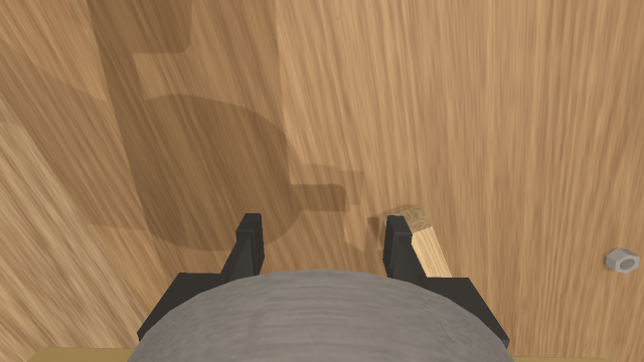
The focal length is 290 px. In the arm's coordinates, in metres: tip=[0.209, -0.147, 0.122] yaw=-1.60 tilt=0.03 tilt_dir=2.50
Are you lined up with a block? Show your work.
Block: at (425, 243)
Going straight down, the gripper lands at: (325, 193)
Error right in the picture ≈ 0.054 m
Error up in the picture ≈ -0.017 m
Picture right, in the arm's axes = (cos(yaw), sin(yaw)) = (cos(-1.60), sin(-1.60)) = (-0.029, -1.000)
Picture up, in the arm's axes = (-sin(yaw), cos(yaw)) = (1.000, -0.029)
Move = error right · picture right + error up · picture up = 0.054 · (-0.029, -1.000) + (-0.017) · (1.000, -0.029) = (-0.019, -0.054) m
Target = tip + move = (0.209, -0.147) + (-0.019, -0.054) = (0.190, -0.201) m
Distance to move = √((-0.019)² + (-0.054)²) = 0.057 m
Lined up (within 0.02 m)? 0.057 ≥ 0.02, so no
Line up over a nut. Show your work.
Nut: at (622, 260)
Going straight down, the gripper lands at: (325, 193)
Error right in the picture ≈ 0.177 m
Error up in the picture ≈ -0.037 m
Picture right, in the arm's axes = (cos(yaw), sin(yaw)) = (cos(-1.60), sin(-1.60)) = (-0.029, -1.000)
Picture up, in the arm's axes = (-sin(yaw), cos(yaw)) = (1.000, -0.029)
Move = error right · picture right + error up · picture up = 0.177 · (-0.029, -1.000) + (-0.037) · (1.000, -0.029) = (-0.042, -0.176) m
Target = tip + move = (0.209, -0.147) + (-0.042, -0.176) = (0.167, -0.323) m
Distance to move = √((-0.042)² + (-0.176)²) = 0.181 m
Lined up before moving (within 0.02 m)? 0.181 ≥ 0.02, so no
